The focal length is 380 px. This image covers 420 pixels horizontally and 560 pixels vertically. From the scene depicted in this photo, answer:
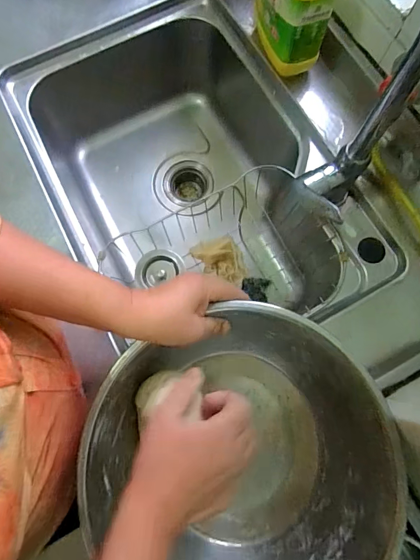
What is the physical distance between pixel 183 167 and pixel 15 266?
0.590 m

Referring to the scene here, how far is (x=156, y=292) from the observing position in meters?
0.372

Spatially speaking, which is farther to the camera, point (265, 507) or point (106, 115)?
point (106, 115)

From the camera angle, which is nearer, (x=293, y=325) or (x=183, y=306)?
(x=183, y=306)

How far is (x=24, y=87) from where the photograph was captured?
24.81 inches

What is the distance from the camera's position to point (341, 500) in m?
0.451

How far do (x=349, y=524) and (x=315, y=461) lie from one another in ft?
0.267

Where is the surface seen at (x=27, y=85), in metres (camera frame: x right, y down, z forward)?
(-0.323, -0.348, 0.631)

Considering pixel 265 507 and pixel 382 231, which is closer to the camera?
pixel 265 507

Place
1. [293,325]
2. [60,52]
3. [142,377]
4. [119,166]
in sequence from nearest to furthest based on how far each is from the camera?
[293,325], [142,377], [60,52], [119,166]

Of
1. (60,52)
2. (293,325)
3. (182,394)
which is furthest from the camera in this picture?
(60,52)

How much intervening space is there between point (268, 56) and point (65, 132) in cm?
48.9

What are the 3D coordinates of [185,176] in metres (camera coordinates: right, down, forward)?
(-0.061, -0.259, 0.901)

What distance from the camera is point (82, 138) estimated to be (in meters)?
0.836

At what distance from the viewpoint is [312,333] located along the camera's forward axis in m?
0.401

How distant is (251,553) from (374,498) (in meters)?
0.152

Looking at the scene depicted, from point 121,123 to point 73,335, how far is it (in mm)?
561

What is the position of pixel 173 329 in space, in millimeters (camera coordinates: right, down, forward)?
(-36, 45, 369)

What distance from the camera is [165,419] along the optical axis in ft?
1.149

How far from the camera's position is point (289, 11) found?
0.491 m

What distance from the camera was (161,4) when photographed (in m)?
0.648

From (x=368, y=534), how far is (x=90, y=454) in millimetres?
278

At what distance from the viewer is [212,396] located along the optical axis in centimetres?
37.7
